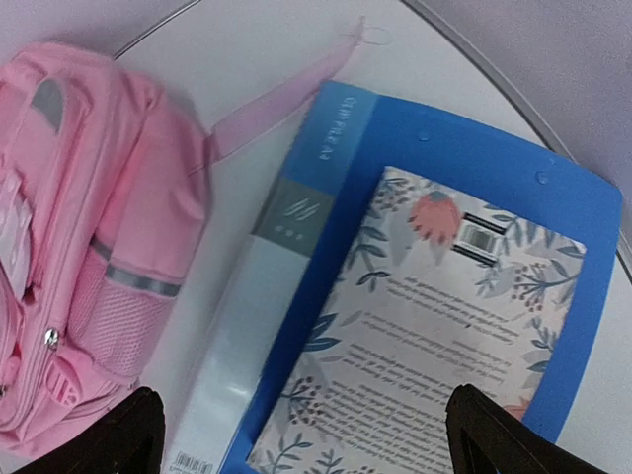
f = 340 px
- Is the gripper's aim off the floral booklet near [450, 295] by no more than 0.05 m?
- no
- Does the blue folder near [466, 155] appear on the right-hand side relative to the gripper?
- yes
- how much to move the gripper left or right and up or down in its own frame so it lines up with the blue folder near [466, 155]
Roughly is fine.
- right: 10 cm and up: 5 cm
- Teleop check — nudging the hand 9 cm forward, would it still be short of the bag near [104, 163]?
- yes
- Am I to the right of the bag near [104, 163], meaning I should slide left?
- yes
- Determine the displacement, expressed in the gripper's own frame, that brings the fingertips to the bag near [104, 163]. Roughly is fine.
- left: 15 cm, up: 4 cm and forward: 15 cm
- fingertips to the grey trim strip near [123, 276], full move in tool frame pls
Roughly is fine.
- left: 13 cm, down: 3 cm and forward: 12 cm
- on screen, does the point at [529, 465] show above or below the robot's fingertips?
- below
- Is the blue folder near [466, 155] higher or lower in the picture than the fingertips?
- higher
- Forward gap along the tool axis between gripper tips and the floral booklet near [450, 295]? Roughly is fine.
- approximately 7 cm
